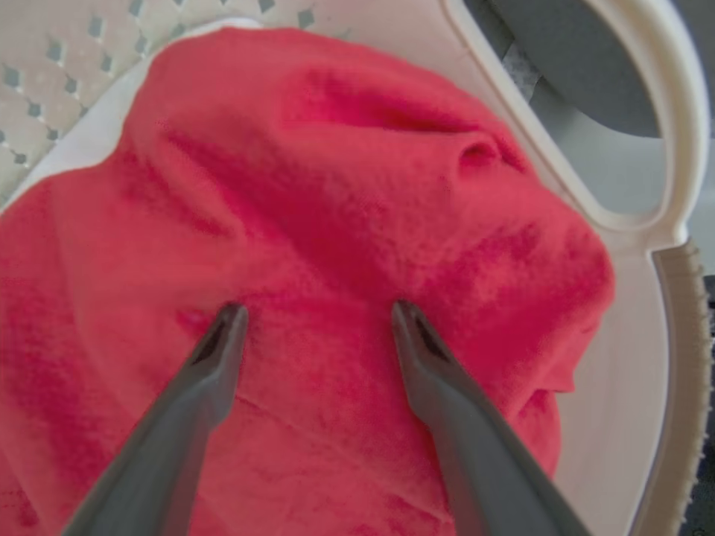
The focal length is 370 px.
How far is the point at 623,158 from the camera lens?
35.6 centimetres

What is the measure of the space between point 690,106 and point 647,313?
6.8cm

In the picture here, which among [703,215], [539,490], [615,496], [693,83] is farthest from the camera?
[703,215]

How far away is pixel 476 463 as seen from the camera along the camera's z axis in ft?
0.214

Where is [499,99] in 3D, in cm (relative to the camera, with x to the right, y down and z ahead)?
(4.2, -5.0, 11.5)

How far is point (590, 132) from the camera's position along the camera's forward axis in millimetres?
344

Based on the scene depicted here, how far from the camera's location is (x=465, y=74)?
4.40 inches

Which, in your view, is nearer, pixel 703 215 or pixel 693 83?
pixel 693 83

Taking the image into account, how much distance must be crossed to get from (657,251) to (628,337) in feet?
0.103

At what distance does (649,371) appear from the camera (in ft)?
0.425

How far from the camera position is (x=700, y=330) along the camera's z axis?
0.119 meters

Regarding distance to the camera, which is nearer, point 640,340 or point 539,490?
point 539,490

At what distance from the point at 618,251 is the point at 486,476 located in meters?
0.102

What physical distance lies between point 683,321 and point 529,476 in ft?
0.322

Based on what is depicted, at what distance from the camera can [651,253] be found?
12.5 centimetres

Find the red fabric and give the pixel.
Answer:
[297,185]

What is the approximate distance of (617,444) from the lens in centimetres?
12.9

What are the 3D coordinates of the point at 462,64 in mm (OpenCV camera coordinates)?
(30, -59, 110)
